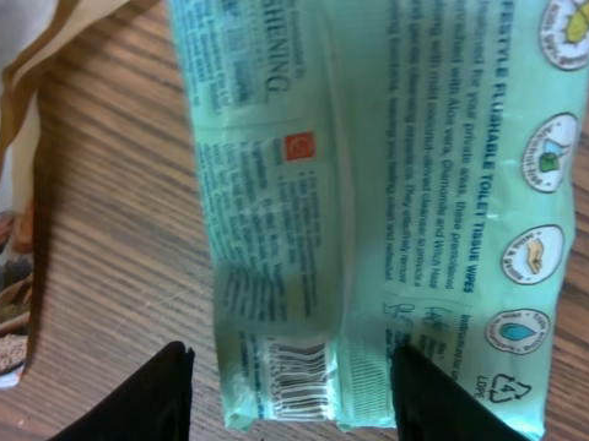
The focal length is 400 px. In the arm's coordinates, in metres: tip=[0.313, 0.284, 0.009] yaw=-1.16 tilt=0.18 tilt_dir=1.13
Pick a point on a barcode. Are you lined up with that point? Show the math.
Barcode: at (297, 360)
Spot straight below the gripper: (302, 364)
Gap right in the image ~ 0.000 m
Gap up in the image ~ 0.004 m
Image right, in the arm's axes = (cos(yaw), sin(yaw)) = (cos(-1.16), sin(-1.16)) = (0.399, -0.917)
Image up, in the arm's axes = (-sin(yaw), cos(yaw)) = (0.917, 0.399)
Move = gap right * image right + gap up * image up = 0.000 * (0.399, -0.917) + 0.004 * (0.917, 0.399) = (0.004, 0.002) m
Goal = tip + move = (0.313, 0.284) + (0.004, 0.002) = (0.317, 0.286) m
Distance to move = sqrt(0.004**2 + 0.002**2) = 0.004 m
Lined up (within 0.02 m)? 0.004 < 0.02, so yes
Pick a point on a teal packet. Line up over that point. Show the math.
Teal packet: at (389, 109)
Spot straight below the gripper: (302, 364)
Gap right in the image ~ 0.016 m
Gap up in the image ~ 0.060 m
Image right, in the arm's axes = (cos(yaw), sin(yaw)) = (cos(-1.16), sin(-1.16)) = (0.399, -0.917)
Image up, in the arm's axes = (-sin(yaw), cos(yaw)) = (0.917, 0.399)
Move = gap right * image right + gap up * image up = 0.016 * (0.399, -0.917) + 0.060 * (0.917, 0.399) = (0.061, 0.009) m
Goal = tip + move = (0.313, 0.284) + (0.061, 0.009) = (0.374, 0.293) m
Distance to move = sqrt(0.061**2 + 0.009**2) = 0.062 m
Already lined up (within 0.02 m)? 0.062 >= 0.02, so no
